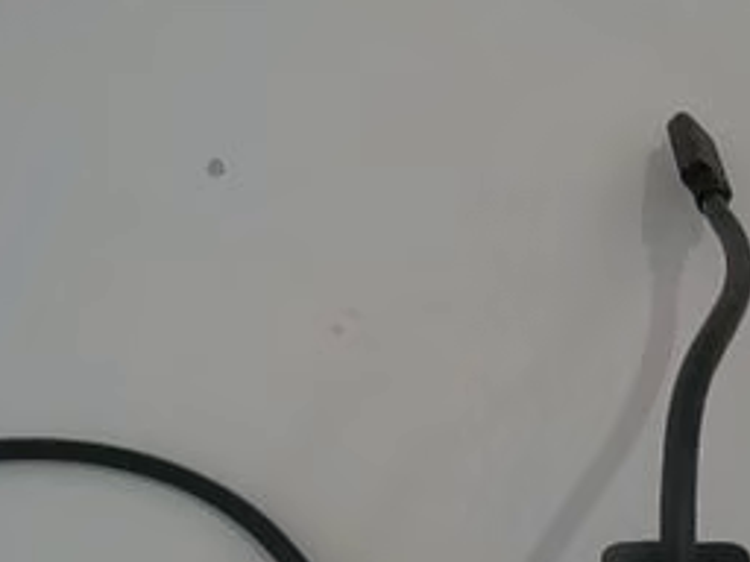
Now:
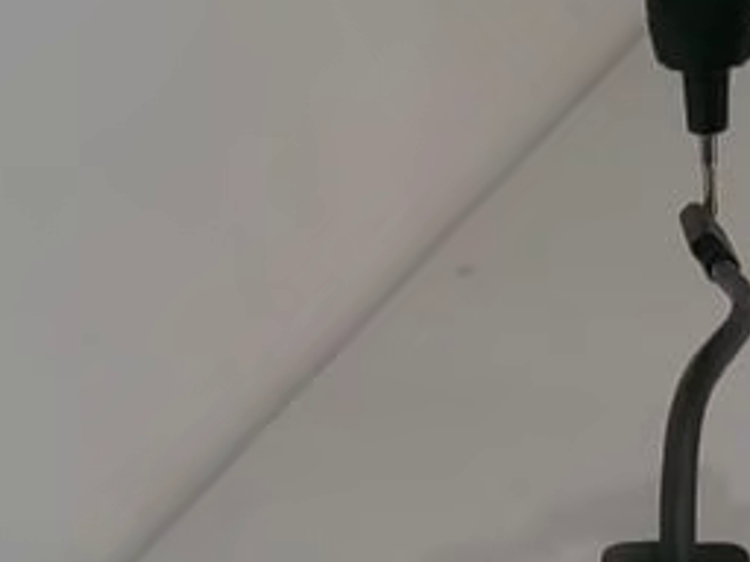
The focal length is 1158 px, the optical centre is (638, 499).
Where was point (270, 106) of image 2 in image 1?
out of view
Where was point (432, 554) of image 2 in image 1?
out of view
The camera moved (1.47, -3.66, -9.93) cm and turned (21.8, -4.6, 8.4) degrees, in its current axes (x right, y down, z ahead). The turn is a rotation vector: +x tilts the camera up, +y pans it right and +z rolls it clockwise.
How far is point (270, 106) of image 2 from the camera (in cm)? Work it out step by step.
Same point in image 1: out of view, so can't triangulate
Depth: about 55.8 cm
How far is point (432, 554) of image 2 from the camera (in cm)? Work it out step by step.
Same point in image 1: out of view, so can't triangulate
Depth: about 45.5 cm
